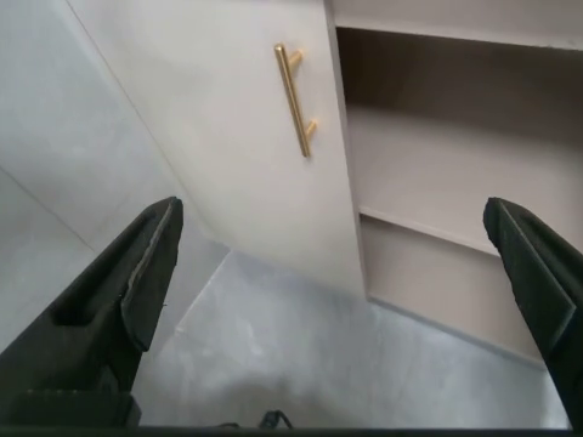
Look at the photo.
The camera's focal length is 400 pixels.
Operator: How far does the camera sit from the gold handle at pixel x=295, y=100? Use centimetres.
Robot: 43.9
Operator: Does the gap between the lens and the point at x=259, y=272 exceed 200 cm? (Y/N)
Robot: N
Operator: Is it the point at x=286, y=177 or the point at x=392, y=355 that's closer to the camera?
Robot: point at x=286, y=177
Operator: Under 44 cm from the camera, the point at x=292, y=259? (Y/N)
Robot: N
Operator: How far are the point at x=292, y=259 and the gold handle at pixel x=295, y=100 from each other? Use centimetres.
Robot: 48.8
Operator: From the camera's viewpoint, is the point at x=182, y=30 closer in than the point at x=329, y=408? (Y/N)
Robot: Y
Operator: Any idea how far the point at x=329, y=408 is from the point at x=259, y=272? Use centimetres.
Robot: 38.4
